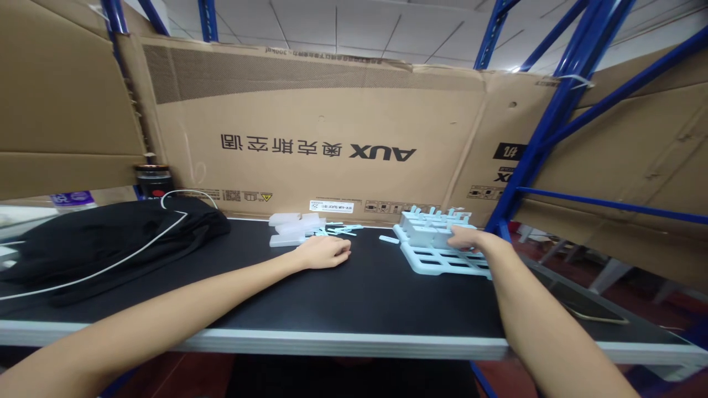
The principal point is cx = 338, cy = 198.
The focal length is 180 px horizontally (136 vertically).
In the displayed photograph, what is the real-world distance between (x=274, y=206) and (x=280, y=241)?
18.3 cm

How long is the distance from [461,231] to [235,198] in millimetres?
644

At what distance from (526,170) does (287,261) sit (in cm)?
73.3

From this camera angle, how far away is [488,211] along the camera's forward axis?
1.990 ft

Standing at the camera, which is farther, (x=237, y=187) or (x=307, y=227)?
(x=237, y=187)

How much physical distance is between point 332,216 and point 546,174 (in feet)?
2.155

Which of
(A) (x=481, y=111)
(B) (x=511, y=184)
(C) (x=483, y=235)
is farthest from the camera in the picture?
(B) (x=511, y=184)

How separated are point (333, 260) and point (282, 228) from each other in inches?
7.85

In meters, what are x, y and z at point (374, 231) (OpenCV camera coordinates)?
(0.117, 0.143, 0.570)

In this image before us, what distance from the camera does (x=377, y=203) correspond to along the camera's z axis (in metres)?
0.580

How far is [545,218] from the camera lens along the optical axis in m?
0.536

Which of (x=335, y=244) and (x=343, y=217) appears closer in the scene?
(x=335, y=244)

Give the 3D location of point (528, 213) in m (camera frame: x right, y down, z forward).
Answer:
(0.608, 0.064, 0.566)

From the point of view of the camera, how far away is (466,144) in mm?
513

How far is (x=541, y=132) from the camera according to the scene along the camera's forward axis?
0.490 metres

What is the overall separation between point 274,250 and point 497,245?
1.496ft

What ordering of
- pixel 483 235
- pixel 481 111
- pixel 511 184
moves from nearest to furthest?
pixel 483 235
pixel 481 111
pixel 511 184

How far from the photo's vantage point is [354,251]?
437mm

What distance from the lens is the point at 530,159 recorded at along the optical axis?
0.515m

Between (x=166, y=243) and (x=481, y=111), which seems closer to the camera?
(x=166, y=243)

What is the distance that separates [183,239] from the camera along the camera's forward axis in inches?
15.48

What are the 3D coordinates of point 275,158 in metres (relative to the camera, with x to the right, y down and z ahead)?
(-0.184, -0.157, 0.516)

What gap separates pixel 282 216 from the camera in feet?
1.831
